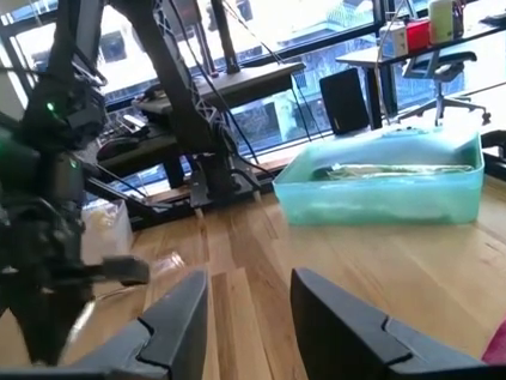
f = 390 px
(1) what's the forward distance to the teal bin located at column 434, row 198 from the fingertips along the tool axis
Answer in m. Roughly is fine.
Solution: 0.33m
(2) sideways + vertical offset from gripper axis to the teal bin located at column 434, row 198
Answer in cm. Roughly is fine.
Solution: Right 24cm, then down 8cm
